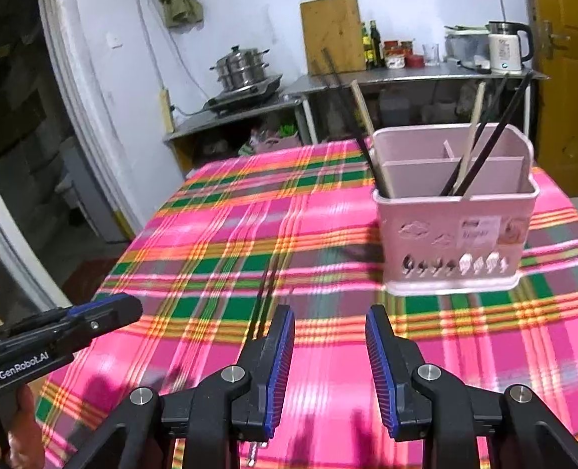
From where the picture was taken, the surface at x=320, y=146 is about 68.2 cm away.
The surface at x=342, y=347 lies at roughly 26.7 cm from the camera.
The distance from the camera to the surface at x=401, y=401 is 6.8 cm.
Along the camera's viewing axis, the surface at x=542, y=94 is 95.9 cm out.
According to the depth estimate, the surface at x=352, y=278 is 33.1 cm from the camera.
